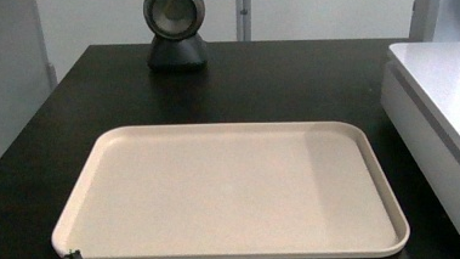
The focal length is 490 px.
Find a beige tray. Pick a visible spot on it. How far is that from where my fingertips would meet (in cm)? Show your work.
Where the fingertips would meet: at (278, 258), depth ≈ 10.0 cm
Beige tray: at (232, 191), depth ≈ 48.6 cm
Forward = object depth − fingertip depth = 48.6 − 10.0 = 38.6 cm
Right of the fingertips ≈ -1.3 cm
Down from the fingertips ≈ 2.1 cm
Distance = √(forward² + right² + down²) = √(38.6² + (-1.3)² + 2.1²) = 38.7 cm
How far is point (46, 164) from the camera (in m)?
0.538
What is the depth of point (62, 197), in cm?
48.4
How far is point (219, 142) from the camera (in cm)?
56.8
